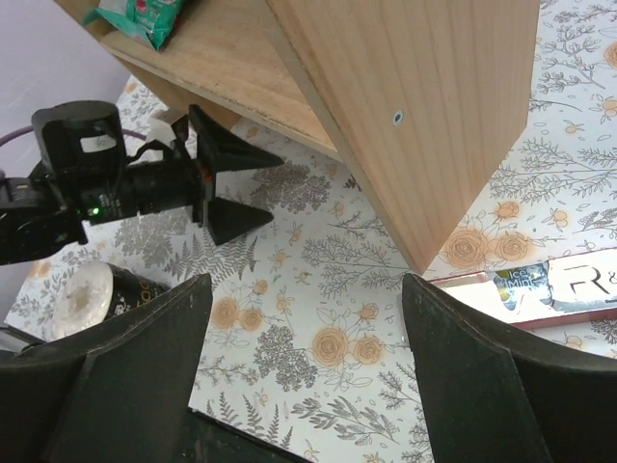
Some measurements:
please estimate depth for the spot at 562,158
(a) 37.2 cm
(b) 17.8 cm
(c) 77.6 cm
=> a
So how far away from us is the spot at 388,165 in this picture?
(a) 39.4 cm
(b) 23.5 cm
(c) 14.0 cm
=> b
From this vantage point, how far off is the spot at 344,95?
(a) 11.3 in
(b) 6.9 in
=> b
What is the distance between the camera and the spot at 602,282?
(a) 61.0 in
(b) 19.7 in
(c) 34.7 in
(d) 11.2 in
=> d
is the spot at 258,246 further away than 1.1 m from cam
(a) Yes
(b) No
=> b
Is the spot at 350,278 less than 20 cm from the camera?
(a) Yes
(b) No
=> b
